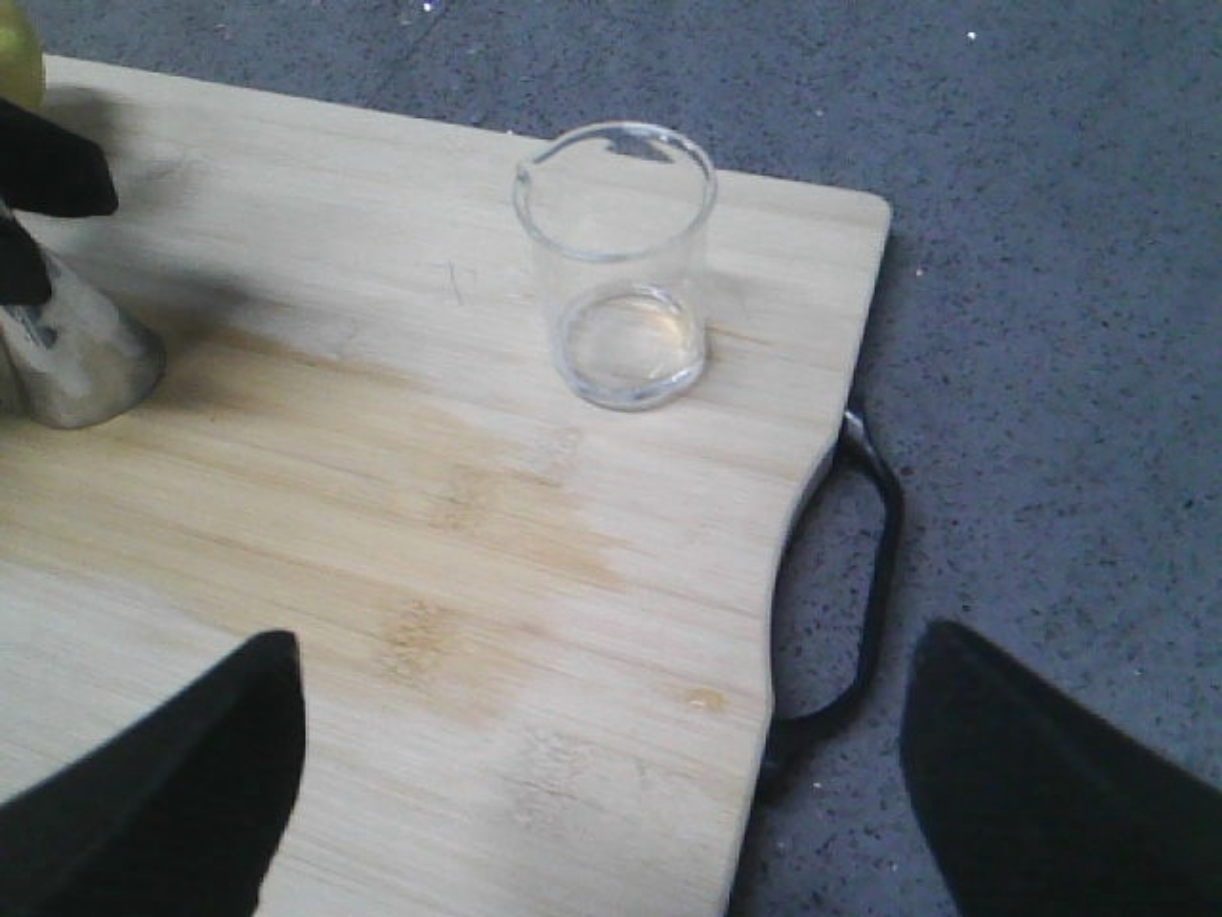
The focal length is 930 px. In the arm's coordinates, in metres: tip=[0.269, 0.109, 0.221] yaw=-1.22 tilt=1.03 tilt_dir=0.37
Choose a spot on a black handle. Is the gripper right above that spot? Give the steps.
Black handle: at (791, 734)
Spot straight below the gripper: (641, 876)
Error right in the picture ≈ 0.034 m
Error up in the picture ≈ 0.029 m
Picture right, in the arm's axes = (cos(yaw), sin(yaw)) = (cos(-1.22), sin(-1.22)) = (0.344, -0.939)
Picture up, in the arm's axes = (-sin(yaw), cos(yaw)) = (0.939, 0.344)
Move = error right · picture right + error up · picture up = 0.034 · (0.344, -0.939) + 0.029 · (0.939, 0.344) = (0.039, -0.022) m
Target = tip + move = (0.269, 0.109) + (0.039, -0.022) = (0.308, 0.087) m
Length of the move = √(0.039² + (-0.022)²) = 0.045 m
Lined up (within 0.02 m)? 0.045 ≥ 0.02, so no
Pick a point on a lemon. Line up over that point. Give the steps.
Lemon: at (23, 81)
Spot straight below the gripper: (641, 876)
Error right in the picture ≈ -0.193 m
Error up in the picture ≈ 0.243 m
Picture right, in the arm's axes = (cos(yaw), sin(yaw)) = (cos(-1.22), sin(-1.22)) = (0.344, -0.939)
Picture up, in the arm's axes = (-sin(yaw), cos(yaw)) = (0.939, 0.344)
Move = error right · picture right + error up · picture up = -0.193 · (0.344, -0.939) + 0.243 · (0.939, 0.344) = (0.162, 0.265) m
Target = tip + move = (0.269, 0.109) + (0.162, 0.265) = (0.431, 0.374) m
Length of the move = √(0.162² + 0.265²) = 0.311 m
Already lined up (within 0.02 m)? 0.311 ≥ 0.02, so no
